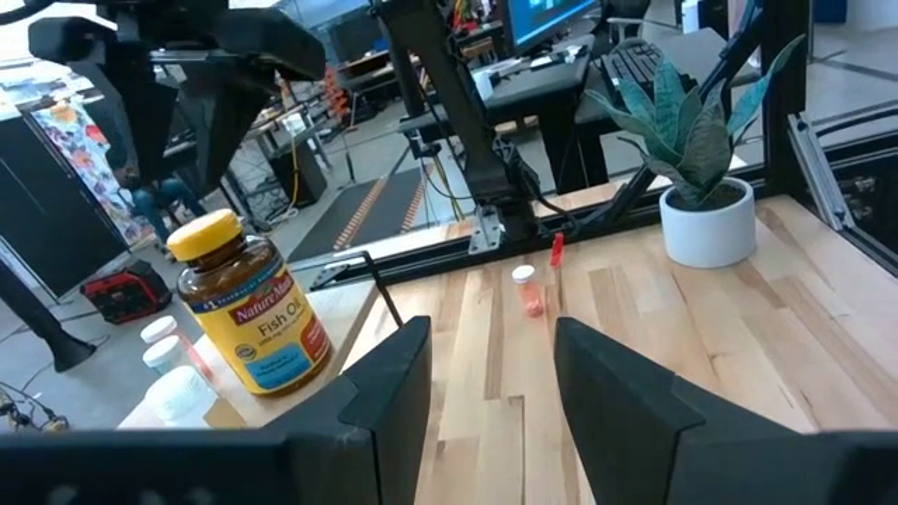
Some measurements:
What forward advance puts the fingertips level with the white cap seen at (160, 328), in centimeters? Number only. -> 23.4
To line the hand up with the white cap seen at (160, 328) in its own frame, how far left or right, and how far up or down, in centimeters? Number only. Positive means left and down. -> (+25.4, +12.9)
